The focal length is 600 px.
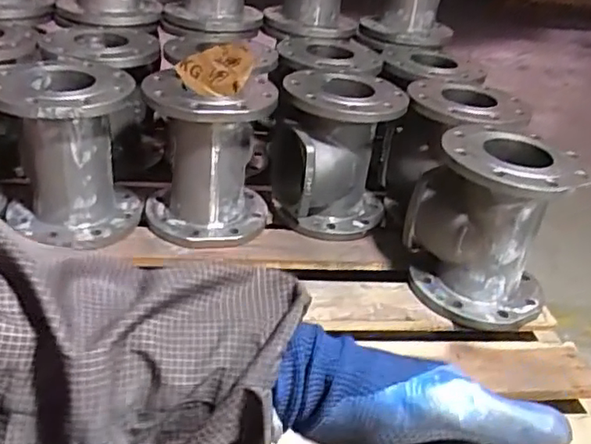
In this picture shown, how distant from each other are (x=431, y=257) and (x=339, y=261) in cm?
15.8

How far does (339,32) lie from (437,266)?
1.983 ft

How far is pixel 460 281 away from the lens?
901 mm

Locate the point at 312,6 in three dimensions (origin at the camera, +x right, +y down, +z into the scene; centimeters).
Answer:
(3.5, -44.8, 124.0)

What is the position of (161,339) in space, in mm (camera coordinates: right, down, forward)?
(-67, 58, 296)

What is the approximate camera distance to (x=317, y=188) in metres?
1.029

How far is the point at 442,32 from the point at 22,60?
0.853 metres

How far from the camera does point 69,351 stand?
0.256m

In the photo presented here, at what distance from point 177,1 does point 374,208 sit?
610 millimetres

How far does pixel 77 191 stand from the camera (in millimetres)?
982

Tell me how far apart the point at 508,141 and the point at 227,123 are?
41.9 cm

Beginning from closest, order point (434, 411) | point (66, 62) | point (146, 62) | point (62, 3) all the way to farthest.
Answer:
point (434, 411) → point (66, 62) → point (146, 62) → point (62, 3)

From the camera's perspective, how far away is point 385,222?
1140 millimetres

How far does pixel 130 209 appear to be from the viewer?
1.046 m

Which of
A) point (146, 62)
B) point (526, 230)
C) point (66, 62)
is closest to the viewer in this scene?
point (526, 230)

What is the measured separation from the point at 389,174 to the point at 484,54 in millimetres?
1444

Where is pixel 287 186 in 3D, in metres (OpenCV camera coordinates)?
(-0.016, -0.070, 1.168)

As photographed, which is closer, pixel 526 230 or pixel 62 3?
pixel 526 230

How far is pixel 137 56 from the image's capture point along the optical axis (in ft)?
3.528

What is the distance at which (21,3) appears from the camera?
3.822ft

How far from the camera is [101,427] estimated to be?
262 millimetres

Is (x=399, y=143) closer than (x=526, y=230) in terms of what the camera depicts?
No
